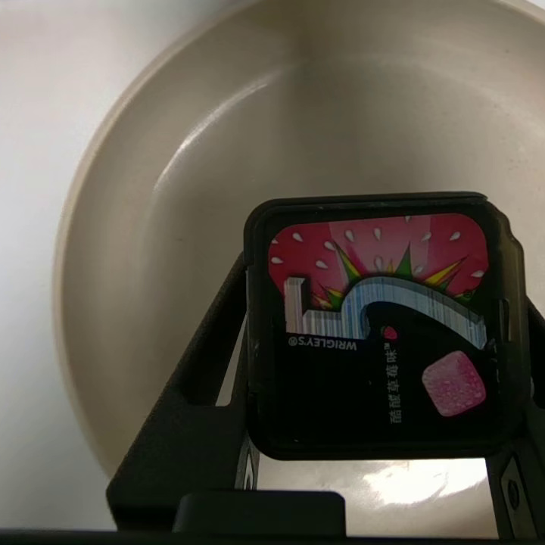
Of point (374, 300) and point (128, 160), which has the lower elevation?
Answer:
Point (128, 160).
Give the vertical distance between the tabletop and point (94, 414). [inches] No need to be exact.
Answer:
1 inch.
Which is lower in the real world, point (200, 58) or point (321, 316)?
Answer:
Point (200, 58).
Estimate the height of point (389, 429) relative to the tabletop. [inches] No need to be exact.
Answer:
4 inches.
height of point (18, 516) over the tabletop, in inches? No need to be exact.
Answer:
0 inches.
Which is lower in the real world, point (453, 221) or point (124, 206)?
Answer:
Point (124, 206).
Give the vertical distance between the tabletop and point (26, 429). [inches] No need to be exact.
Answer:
0 inches.
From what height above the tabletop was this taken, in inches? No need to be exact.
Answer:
8 inches.
